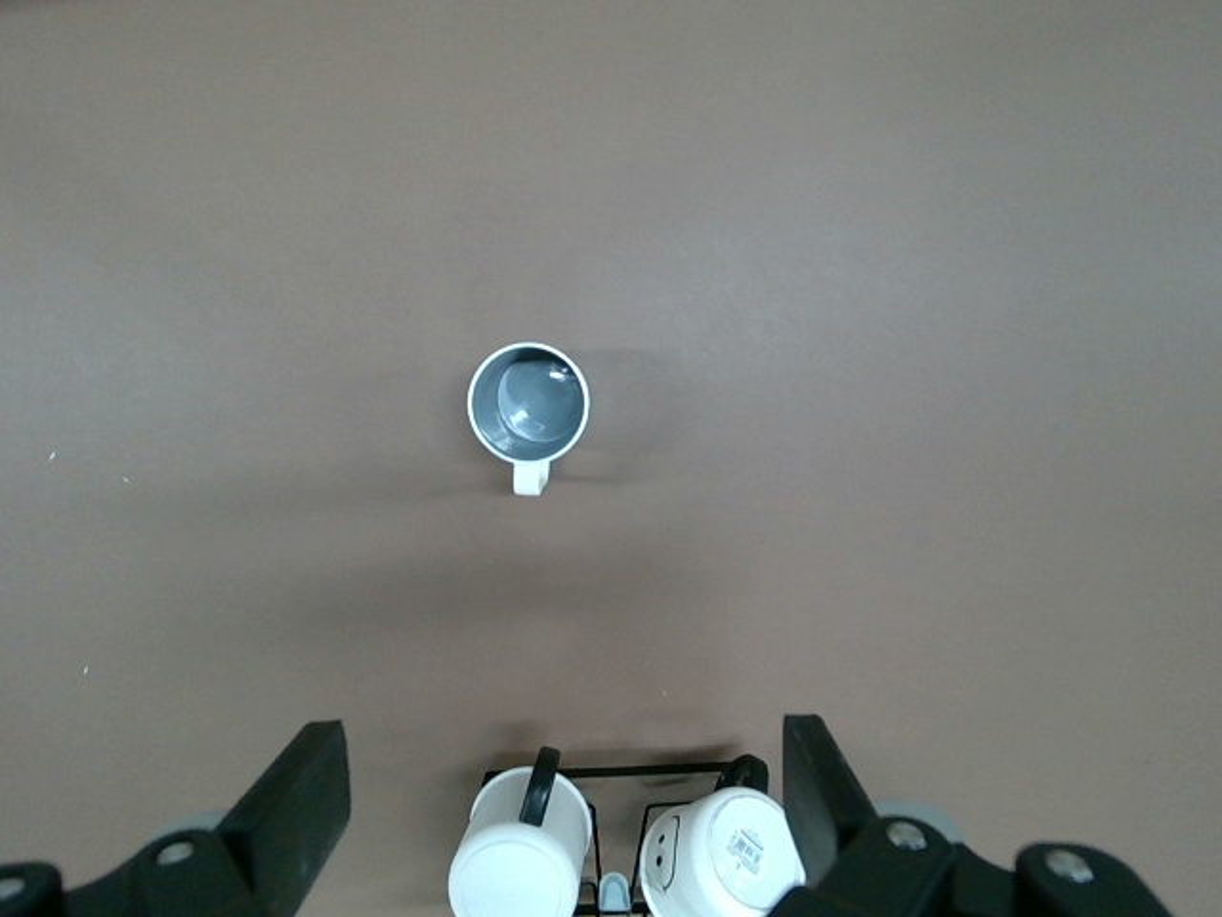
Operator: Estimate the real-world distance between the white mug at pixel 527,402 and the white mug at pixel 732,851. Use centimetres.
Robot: 35.1 cm
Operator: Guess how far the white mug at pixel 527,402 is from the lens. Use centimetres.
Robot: 59.0 cm
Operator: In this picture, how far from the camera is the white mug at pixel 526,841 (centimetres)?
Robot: 46.4 cm
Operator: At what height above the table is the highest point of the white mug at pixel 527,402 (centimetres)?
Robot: 7.7 cm
